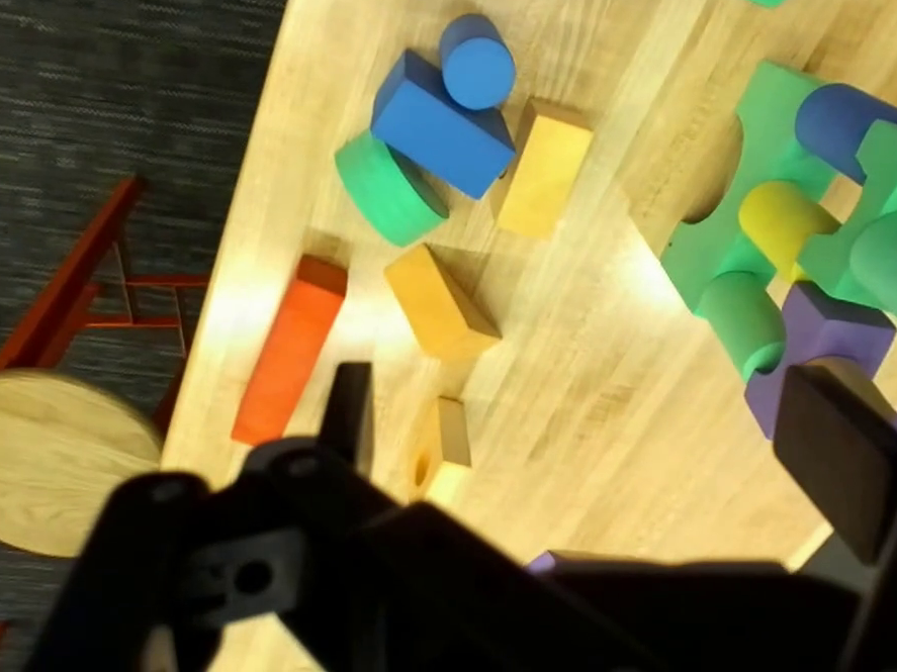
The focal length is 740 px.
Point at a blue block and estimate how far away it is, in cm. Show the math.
Position in the image: (839, 112)
Edges: (845, 175), (882, 101)
Apparent size = √((882 − 845)² + (175 − 101)²) = 83 px
True size ≈ 3.9 cm
Distance from the camera = focal length × true size ÷ apparent size = 740 × 3.9 ÷ 83 = 34.8 cm
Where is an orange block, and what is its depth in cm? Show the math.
Position in the image: (318, 286)
Edges: (264, 342), (314, 365)
Apparent size = √((314 − 264)² + (365 − 342)²) = 55 px
True size ≈ 3.9 cm
Distance from the camera = focal length × true size ÷ apparent size = 740 × 3.9 ÷ 55 = 52.5 cm
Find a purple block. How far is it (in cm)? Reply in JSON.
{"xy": [834, 326], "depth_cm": 34.4}
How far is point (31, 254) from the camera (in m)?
1.632
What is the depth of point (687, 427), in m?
0.619
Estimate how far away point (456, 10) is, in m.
0.449
